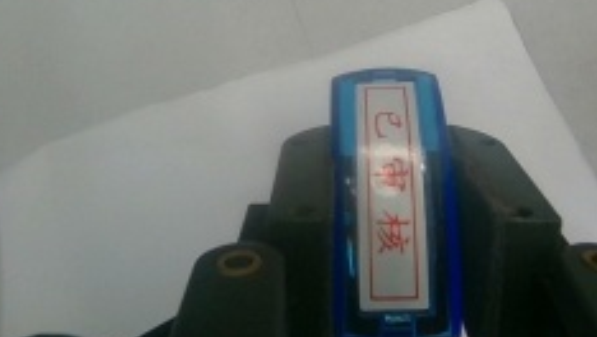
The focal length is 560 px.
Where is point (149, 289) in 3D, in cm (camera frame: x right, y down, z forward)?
(-3.6, 2.9, 13.9)

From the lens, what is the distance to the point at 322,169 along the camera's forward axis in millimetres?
90

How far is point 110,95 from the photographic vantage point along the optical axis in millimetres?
165

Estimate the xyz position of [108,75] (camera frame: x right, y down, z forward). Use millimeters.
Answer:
(-56, -28, 168)

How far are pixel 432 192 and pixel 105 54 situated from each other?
0.122 metres

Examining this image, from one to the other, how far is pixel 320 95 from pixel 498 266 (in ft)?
0.288

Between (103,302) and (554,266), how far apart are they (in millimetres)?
108

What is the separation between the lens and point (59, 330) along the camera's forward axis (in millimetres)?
138

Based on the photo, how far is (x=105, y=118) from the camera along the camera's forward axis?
162mm

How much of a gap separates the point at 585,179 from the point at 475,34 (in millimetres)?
49

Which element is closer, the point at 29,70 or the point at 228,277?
the point at 228,277

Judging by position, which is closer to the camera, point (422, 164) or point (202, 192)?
point (422, 164)

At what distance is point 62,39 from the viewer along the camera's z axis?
0.175 metres

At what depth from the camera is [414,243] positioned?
0.084 meters

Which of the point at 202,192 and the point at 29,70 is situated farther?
the point at 29,70

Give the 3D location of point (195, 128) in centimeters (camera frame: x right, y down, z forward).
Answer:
(-2.8, -1.1, 15.4)

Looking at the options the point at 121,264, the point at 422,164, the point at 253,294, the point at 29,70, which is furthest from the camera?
the point at 29,70

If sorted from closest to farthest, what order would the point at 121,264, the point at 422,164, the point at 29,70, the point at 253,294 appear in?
the point at 253,294 < the point at 422,164 < the point at 121,264 < the point at 29,70

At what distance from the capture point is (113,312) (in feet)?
0.453

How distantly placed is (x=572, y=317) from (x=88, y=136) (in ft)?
0.441

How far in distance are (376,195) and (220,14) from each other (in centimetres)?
10.7

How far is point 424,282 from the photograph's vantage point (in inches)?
3.26

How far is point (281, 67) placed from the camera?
0.161 metres
